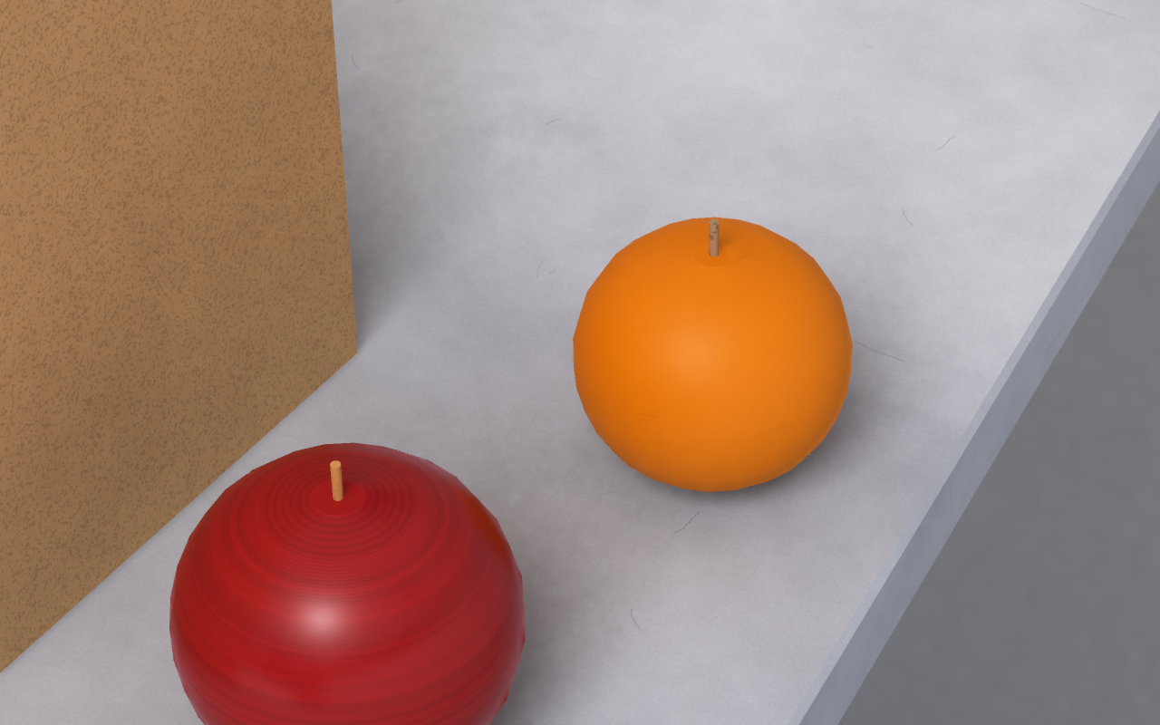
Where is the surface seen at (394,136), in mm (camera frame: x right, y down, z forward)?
(-56, -68, 1008)

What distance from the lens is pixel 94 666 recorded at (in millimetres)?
840

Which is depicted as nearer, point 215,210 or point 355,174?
point 215,210

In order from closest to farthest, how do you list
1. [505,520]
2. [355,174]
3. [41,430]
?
[41,430] → [505,520] → [355,174]

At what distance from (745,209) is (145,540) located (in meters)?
0.21

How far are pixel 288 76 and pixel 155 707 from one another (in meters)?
0.16

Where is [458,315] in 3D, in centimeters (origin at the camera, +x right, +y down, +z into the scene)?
(-3.4, -1.3, 94.3)

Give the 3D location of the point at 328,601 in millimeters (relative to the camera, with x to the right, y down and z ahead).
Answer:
(-57, 54, 756)

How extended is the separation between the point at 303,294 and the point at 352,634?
0.16 meters

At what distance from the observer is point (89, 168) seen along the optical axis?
793 mm

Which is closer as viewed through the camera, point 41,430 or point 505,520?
point 41,430

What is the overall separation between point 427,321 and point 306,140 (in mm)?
90

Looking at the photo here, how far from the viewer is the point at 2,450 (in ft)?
2.64

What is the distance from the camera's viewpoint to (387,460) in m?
0.79

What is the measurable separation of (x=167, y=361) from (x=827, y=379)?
168mm

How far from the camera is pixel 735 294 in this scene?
84.6 centimetres

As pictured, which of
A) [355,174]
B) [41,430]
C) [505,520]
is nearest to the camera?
[41,430]

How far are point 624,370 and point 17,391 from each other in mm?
153

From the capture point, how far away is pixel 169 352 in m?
0.85

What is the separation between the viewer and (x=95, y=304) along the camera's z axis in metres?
0.81

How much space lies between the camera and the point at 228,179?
2.772 ft

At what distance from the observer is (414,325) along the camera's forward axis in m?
0.94

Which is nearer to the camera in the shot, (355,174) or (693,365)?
(693,365)
